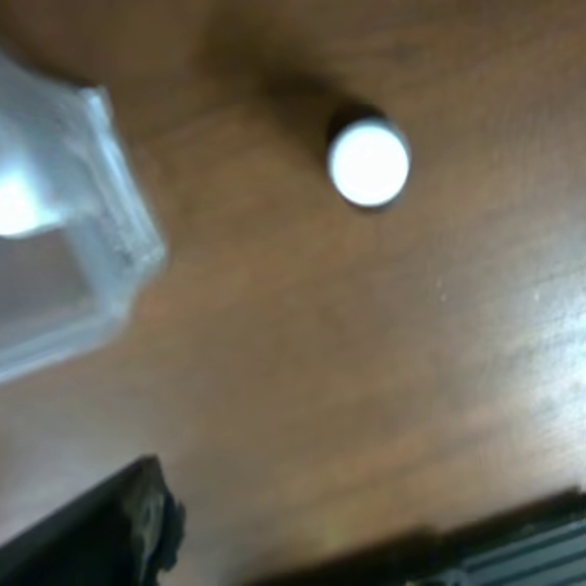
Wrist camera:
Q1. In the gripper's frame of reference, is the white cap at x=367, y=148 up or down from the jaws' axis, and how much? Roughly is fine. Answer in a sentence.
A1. It's 4 centimetres up in the gripper's frame.

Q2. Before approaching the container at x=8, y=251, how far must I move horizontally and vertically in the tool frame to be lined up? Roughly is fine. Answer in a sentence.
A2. It's 21 centimetres left and 4 centimetres down.

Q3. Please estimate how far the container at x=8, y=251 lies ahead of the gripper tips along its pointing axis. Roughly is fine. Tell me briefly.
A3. 22 centimetres along the approach axis.

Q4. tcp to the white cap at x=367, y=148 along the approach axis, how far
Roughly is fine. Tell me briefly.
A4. About 13 centimetres.

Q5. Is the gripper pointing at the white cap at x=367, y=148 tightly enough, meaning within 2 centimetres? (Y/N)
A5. N

